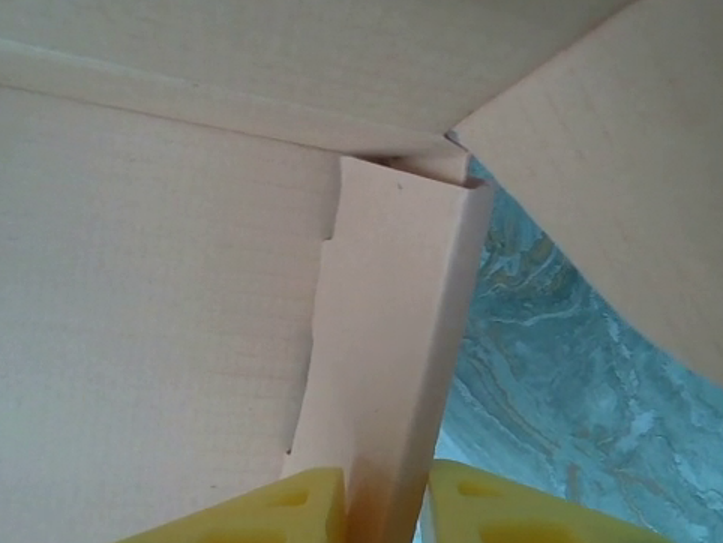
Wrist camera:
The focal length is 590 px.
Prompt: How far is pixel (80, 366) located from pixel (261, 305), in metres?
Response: 0.035 m

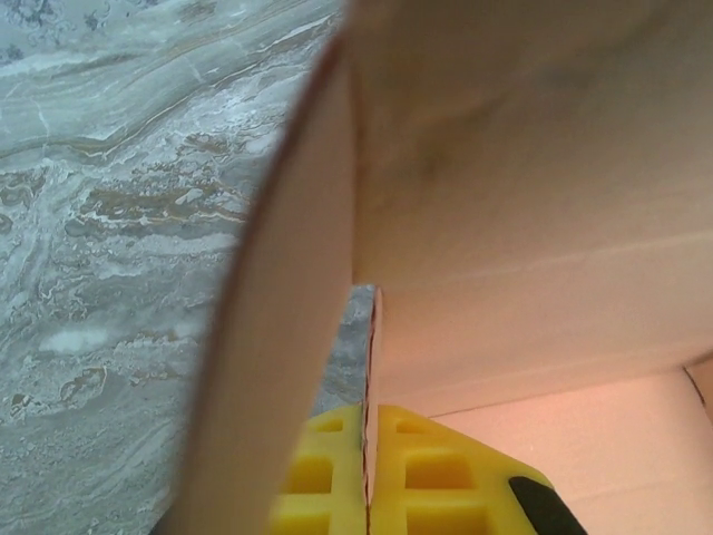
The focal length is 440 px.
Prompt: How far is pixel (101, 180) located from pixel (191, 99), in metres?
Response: 0.081 m

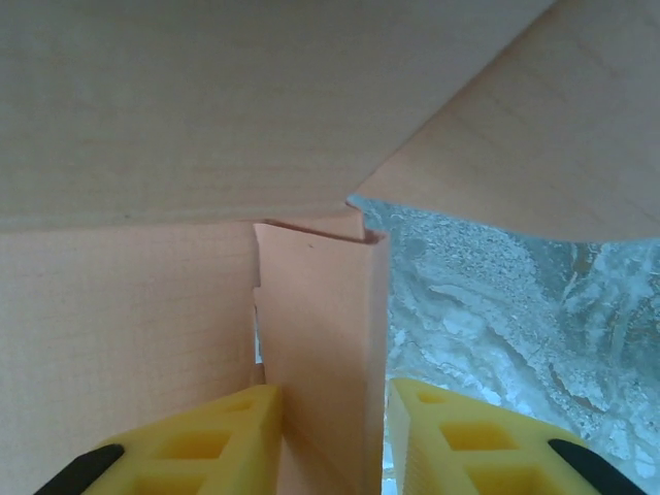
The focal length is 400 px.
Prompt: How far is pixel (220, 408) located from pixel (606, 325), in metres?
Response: 0.241 m

